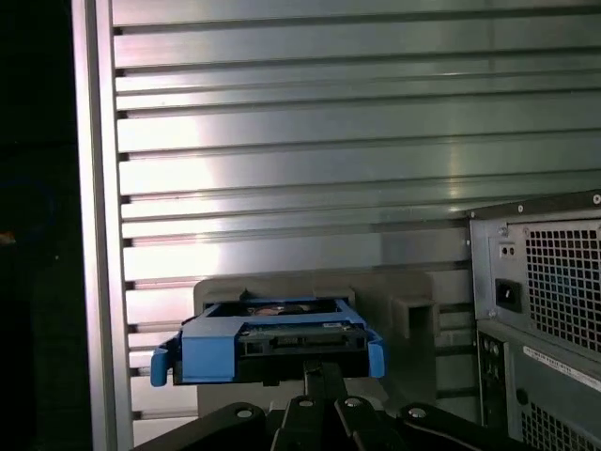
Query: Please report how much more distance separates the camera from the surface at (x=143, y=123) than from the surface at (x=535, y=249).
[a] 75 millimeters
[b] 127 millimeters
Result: a
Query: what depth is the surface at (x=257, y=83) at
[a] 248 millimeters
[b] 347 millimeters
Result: b
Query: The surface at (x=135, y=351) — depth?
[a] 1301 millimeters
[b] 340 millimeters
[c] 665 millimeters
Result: b
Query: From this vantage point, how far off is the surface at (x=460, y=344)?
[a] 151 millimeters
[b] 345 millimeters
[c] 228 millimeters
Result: b
